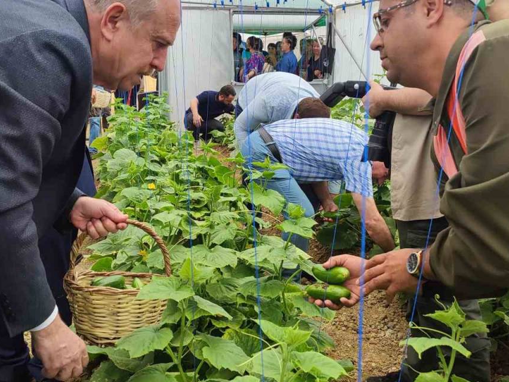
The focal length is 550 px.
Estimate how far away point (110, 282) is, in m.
1.894
